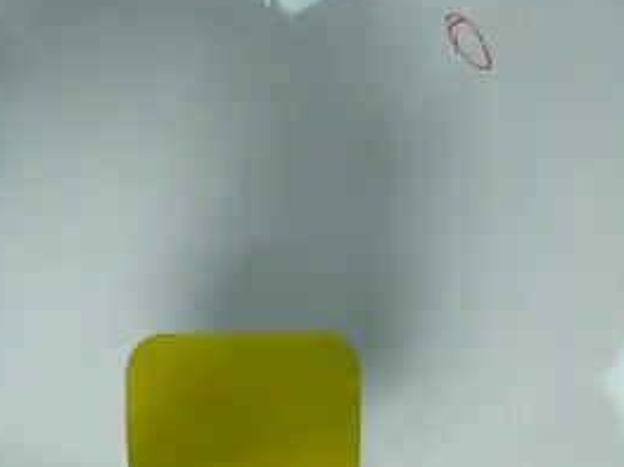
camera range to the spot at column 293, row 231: 9 in
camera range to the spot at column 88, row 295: 8 in
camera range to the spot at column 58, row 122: 8 in
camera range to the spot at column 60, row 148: 8 in
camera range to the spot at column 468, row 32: 11 in
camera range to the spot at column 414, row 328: 9 in
